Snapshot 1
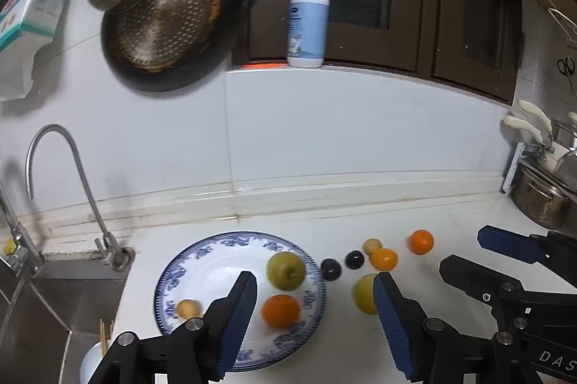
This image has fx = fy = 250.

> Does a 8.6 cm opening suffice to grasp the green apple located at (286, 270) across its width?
yes
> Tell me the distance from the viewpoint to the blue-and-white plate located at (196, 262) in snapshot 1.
32.3 cm
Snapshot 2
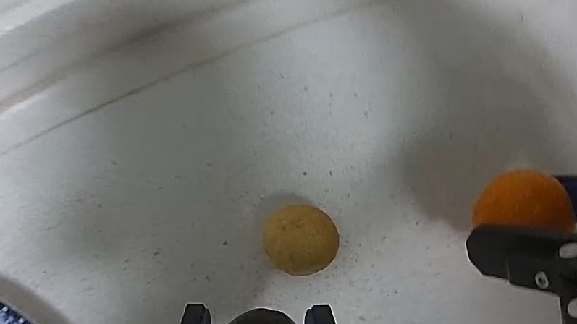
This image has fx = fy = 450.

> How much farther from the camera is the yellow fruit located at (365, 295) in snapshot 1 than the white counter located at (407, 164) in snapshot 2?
6.7 cm
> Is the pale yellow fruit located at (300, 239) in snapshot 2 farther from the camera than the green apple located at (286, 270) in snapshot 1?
no
